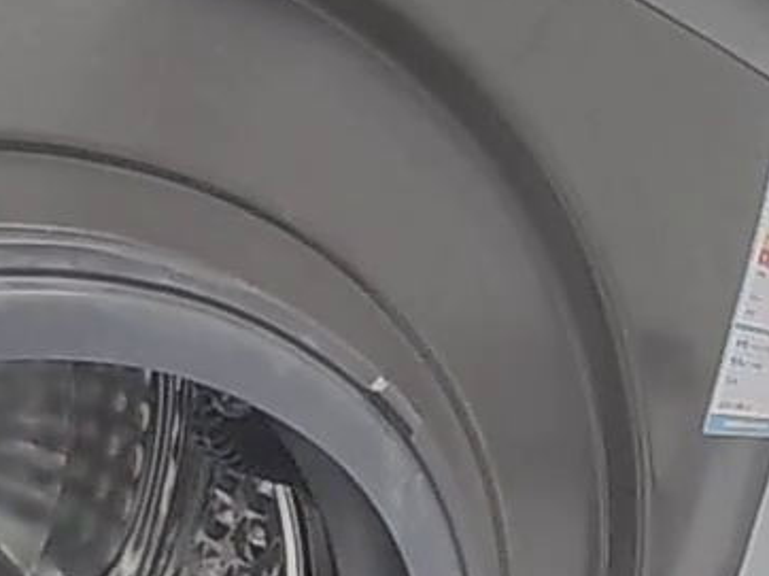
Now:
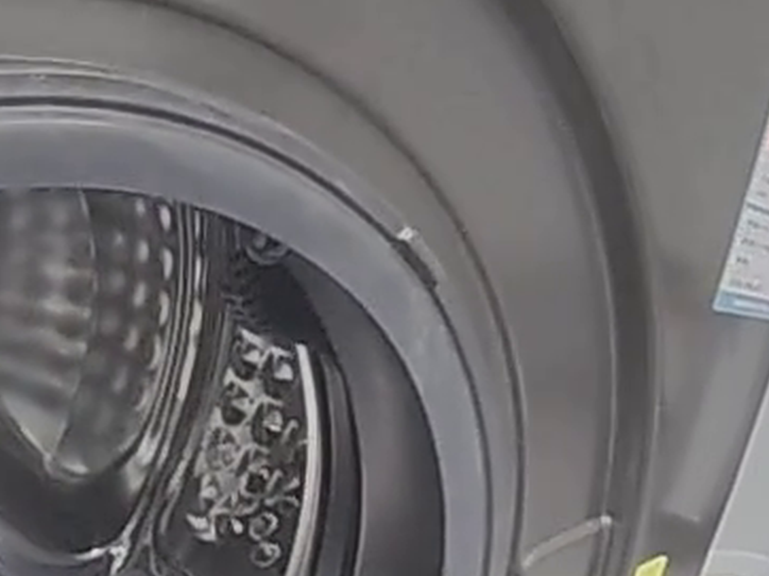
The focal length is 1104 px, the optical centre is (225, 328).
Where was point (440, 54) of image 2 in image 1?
[412, 194]
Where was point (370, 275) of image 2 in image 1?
[343, 429]
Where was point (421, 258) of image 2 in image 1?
[396, 407]
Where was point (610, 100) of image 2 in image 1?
[590, 230]
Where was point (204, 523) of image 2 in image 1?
out of view
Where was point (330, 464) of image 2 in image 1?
out of view
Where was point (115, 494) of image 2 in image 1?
out of view
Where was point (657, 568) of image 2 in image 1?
out of view
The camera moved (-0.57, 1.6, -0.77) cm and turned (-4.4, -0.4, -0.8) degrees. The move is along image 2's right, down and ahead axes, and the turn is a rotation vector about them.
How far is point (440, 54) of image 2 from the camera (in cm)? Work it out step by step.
In image 1: (412, 194)
Lens distortion: too large to triangulate
Depth: about 26.3 cm
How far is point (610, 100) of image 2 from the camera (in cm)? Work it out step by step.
In image 1: (590, 230)
Lens distortion: too large to triangulate
Depth: about 29.7 cm
